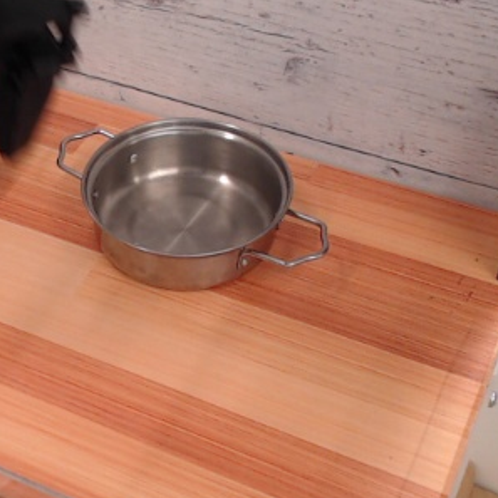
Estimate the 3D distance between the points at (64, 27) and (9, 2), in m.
0.02
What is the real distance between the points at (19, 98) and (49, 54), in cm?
2.2
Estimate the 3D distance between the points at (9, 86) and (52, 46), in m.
0.03
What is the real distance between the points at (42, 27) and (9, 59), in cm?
1.8
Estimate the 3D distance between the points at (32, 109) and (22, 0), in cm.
4.3
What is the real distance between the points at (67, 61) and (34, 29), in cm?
2.0
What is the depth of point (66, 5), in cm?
37.8
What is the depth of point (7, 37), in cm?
38.9
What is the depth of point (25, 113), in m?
0.40
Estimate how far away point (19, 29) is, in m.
0.37
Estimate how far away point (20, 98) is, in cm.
39.1
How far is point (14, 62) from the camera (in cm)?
38.7
